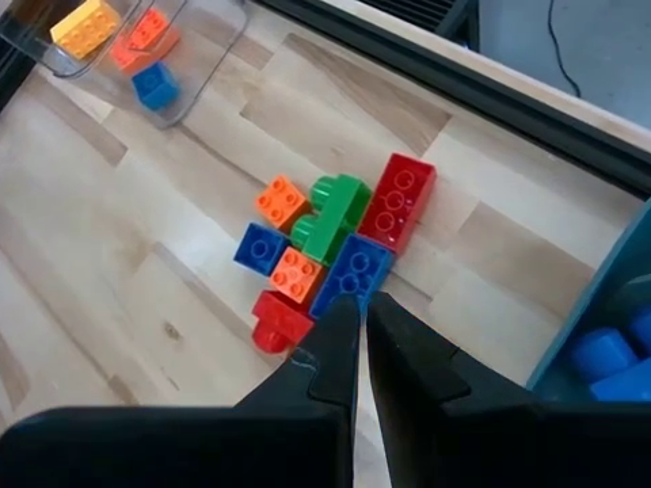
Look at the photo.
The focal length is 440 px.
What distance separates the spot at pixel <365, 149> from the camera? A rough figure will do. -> 13 in.
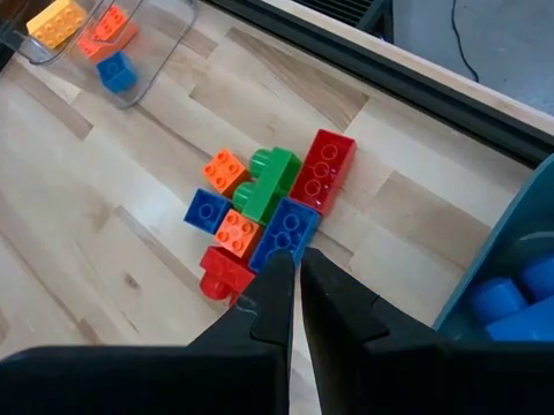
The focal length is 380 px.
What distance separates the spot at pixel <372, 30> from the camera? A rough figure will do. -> 29 in.
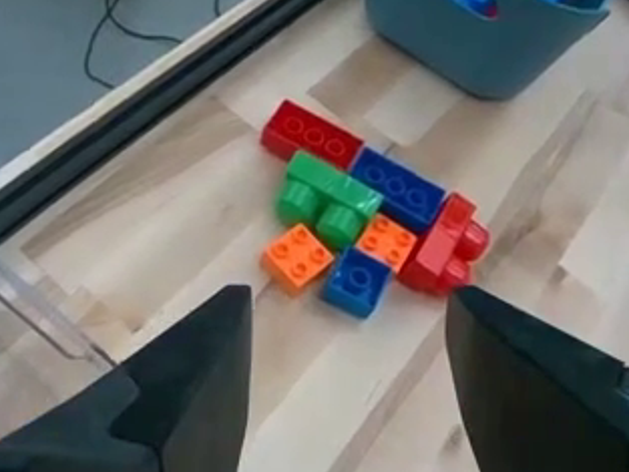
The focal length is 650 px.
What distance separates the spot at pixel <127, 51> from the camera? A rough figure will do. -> 60 in.
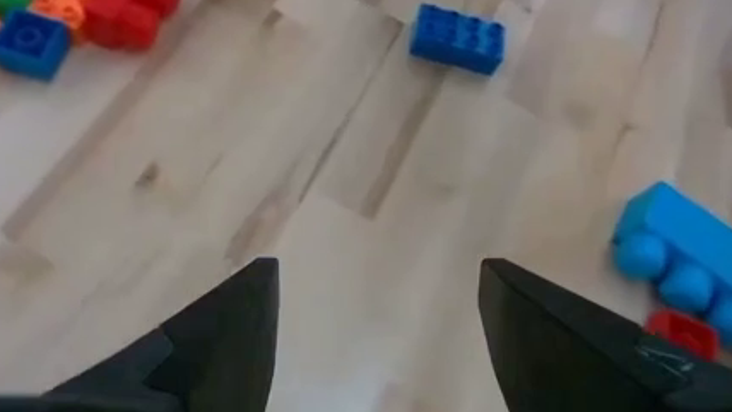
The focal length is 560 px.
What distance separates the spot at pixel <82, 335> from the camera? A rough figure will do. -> 11 in.
